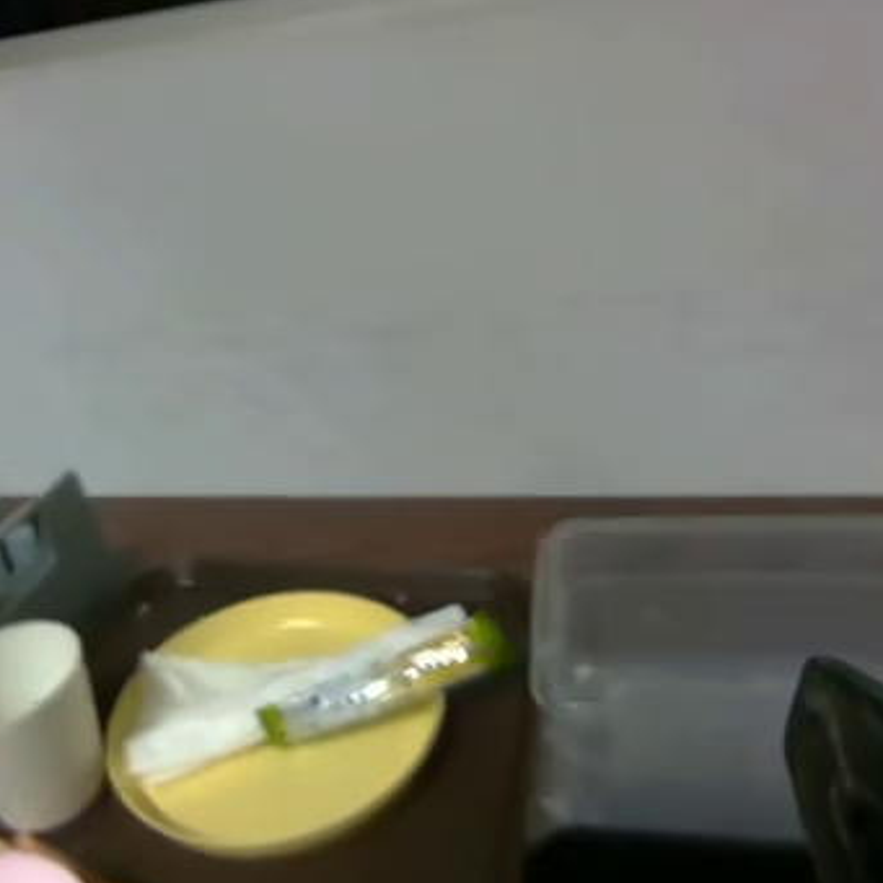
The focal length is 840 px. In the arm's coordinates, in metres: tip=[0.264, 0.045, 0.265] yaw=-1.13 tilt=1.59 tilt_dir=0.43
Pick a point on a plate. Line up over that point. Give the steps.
Plate: pixel (275, 798)
Where the gripper would land: below the image
Gap right in the image ≈ -0.094 m
Gap up in the image ≈ 0.237 m
Image right, in the arm's axes = (cos(yaw), sin(yaw)) = (cos(-1.13), sin(-1.13)) = (0.427, -0.904)
Image up, in the arm's axes = (-sin(yaw), cos(yaw)) = (0.904, 0.427)
Move = gap right * image right + gap up * image up = -0.094 * (0.427, -0.904) + 0.237 * (0.904, 0.427) = (0.174, 0.186) m
Target = tip + move = (0.264, 0.045) + (0.174, 0.186) = (0.438, 0.231) m
Distance to move = sqrt(0.174^2 + 0.186^2) = 0.255 m
Lined up before moving (within 0.02 m)? 0.255 >= 0.02, so no
